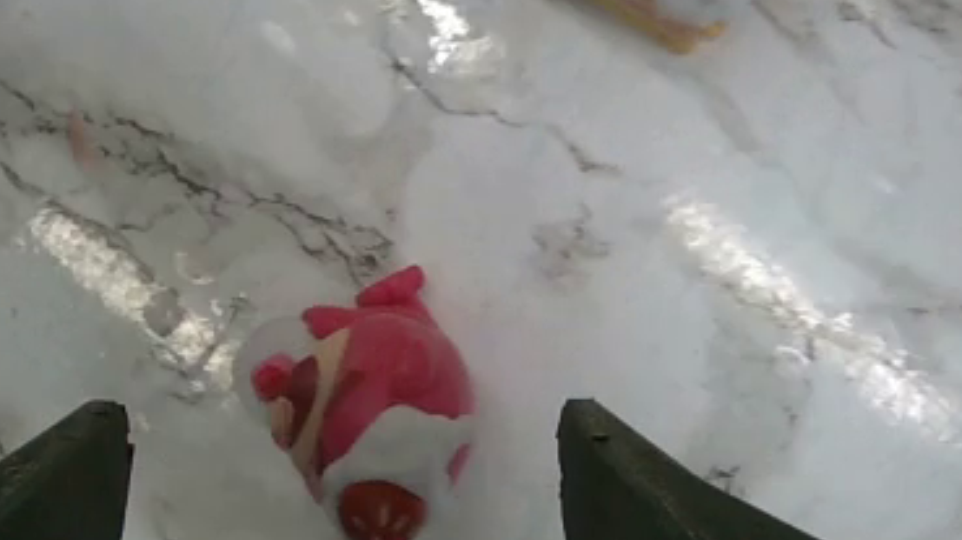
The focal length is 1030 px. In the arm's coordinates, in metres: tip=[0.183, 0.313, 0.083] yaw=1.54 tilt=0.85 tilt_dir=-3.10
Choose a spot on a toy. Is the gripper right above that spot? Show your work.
Toy: at (361, 390)
Spot straight below the gripper: (350, 416)
Error right in the picture ≈ 0.002 m
Error up in the picture ≈ 0.004 m
Picture right, in the arm's axes = (cos(yaw), sin(yaw)) = (cos(1.54), sin(1.54)) = (0.031, 1.000)
Picture up, in the arm's axes = (-sin(yaw), cos(yaw)) = (-1.000, 0.031)
Move = error right × picture right + error up × picture up = 0.002 × (0.031, 1.000) + 0.004 × (-1.000, 0.031) = (-0.004, 0.002) m
Target = tip + move = (0.183, 0.313) + (-0.004, 0.002) = (0.179, 0.315) m
Length of the move = √((-0.004)² + 0.002²) = 0.004 m
Lined up (within 0.02 m)? 0.004 < 0.02, so yes
